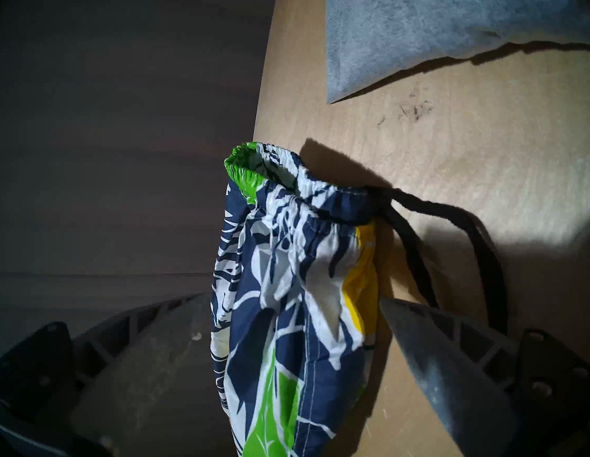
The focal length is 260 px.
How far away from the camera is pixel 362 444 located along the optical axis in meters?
0.155

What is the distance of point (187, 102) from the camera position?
2.402ft

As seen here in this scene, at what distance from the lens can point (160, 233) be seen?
881mm

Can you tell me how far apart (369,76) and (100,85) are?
32.66 inches

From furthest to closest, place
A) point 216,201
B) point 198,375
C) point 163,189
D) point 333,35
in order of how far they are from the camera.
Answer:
point 198,375
point 216,201
point 163,189
point 333,35

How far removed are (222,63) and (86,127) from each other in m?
0.447

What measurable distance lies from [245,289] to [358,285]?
0.080 m

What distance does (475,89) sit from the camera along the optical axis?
0.094 metres

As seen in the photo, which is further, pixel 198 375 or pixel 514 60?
pixel 198 375

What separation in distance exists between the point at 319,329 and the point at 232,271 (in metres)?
0.156

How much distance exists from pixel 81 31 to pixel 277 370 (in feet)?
3.031

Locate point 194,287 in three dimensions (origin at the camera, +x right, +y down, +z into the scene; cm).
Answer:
(-41.8, 24.3, 102.8)

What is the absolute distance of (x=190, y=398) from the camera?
4.313 ft

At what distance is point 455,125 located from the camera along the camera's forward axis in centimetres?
10.4

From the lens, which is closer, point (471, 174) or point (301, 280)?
point (471, 174)

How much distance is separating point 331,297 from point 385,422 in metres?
0.089

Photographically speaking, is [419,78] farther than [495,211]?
Yes

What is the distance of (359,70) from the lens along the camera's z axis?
0.126 metres

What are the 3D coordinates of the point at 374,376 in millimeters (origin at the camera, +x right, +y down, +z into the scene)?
(49, 92, 150)

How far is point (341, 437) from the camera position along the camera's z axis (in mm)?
177

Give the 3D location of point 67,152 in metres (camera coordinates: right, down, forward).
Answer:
(-0.685, -0.228, 0.655)

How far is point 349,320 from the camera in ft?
0.430

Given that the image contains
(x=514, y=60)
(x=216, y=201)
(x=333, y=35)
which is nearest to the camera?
(x=514, y=60)
